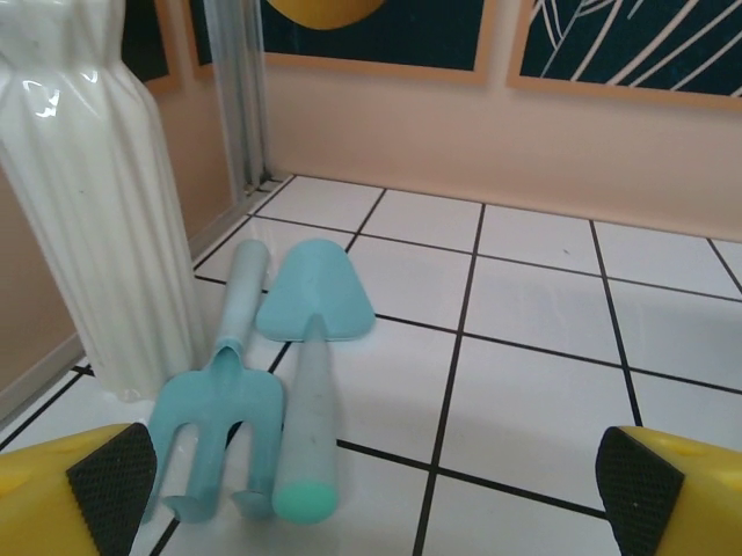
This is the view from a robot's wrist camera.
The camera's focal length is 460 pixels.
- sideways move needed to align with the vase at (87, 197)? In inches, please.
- 4.3 in to the left.
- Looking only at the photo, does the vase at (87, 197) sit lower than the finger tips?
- No.
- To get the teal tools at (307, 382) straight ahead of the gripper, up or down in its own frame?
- Down.
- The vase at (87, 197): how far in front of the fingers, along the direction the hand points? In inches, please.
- Roughly 3.9 in.
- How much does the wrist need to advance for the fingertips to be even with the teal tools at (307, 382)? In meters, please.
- Roughly 0.112 m.
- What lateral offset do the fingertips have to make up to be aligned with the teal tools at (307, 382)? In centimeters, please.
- 3.2 cm to the left.
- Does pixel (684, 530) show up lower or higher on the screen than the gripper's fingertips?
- Lower.
